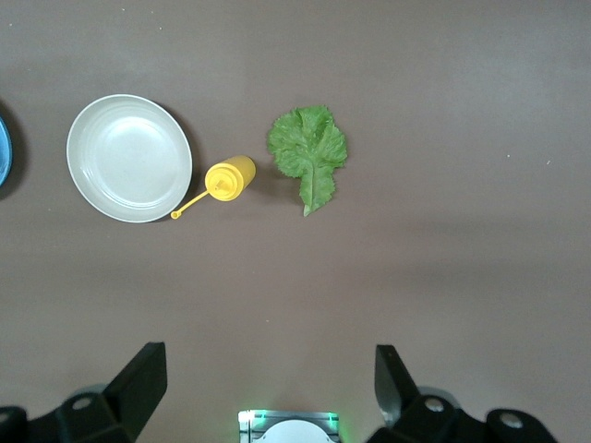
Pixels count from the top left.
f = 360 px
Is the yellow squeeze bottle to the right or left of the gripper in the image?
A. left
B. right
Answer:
A
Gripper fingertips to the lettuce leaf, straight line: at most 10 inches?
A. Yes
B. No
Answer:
B
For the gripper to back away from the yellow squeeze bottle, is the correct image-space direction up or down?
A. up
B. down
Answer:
B
